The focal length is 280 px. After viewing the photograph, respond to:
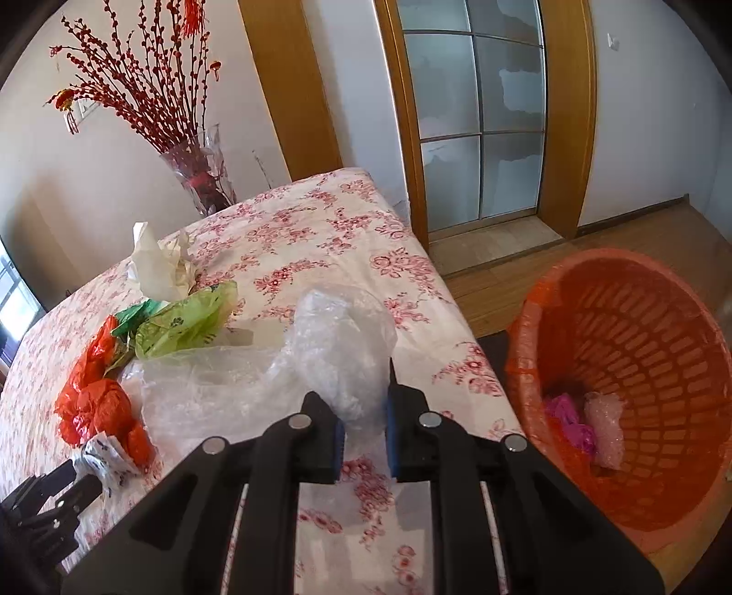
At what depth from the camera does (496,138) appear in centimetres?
110.5

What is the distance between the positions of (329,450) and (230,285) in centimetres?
14.9

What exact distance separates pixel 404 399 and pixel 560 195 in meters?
1.67

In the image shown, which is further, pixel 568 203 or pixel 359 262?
pixel 568 203

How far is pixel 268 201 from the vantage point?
15.15 inches

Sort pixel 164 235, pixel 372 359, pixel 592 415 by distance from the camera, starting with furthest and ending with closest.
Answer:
pixel 164 235 → pixel 592 415 → pixel 372 359

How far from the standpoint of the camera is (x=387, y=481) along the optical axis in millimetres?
120

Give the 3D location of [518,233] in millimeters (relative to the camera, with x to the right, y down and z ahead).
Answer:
(873, -375, 1388)

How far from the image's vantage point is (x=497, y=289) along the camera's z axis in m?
1.16

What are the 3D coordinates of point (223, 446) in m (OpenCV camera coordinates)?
(-0.040, 0.041, 0.064)

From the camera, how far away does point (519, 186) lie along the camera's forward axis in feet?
4.33

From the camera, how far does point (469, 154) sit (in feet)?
3.77

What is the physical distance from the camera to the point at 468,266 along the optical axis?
1281 mm

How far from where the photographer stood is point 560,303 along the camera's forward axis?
0.20m

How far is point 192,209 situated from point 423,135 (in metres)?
0.96

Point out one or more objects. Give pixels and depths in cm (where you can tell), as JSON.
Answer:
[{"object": "clear plastic wrap", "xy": [338, 357]}, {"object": "orange basket", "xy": [641, 366]}, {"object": "green bag", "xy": [182, 325], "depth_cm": 17.5}]

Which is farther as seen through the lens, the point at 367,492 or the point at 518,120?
the point at 518,120

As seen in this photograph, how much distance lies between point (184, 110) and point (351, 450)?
578 millimetres
